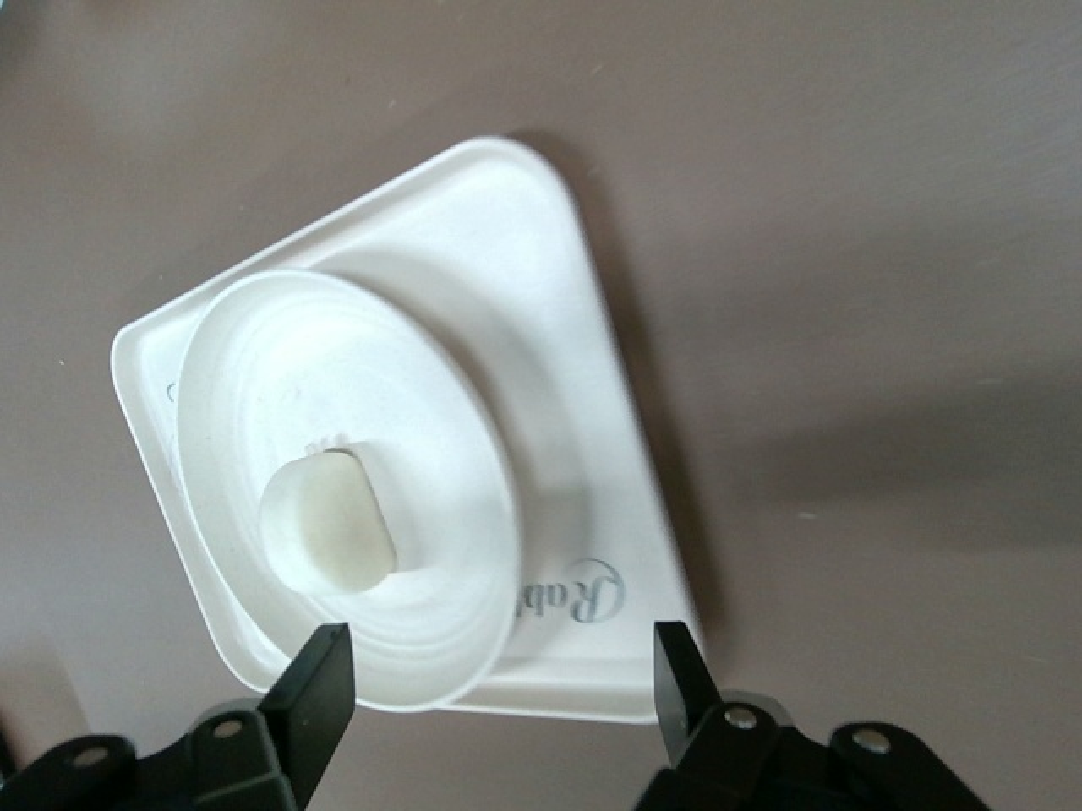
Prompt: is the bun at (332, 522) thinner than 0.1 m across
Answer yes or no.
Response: Yes

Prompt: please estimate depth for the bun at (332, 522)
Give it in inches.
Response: About 11.2 in from the camera.

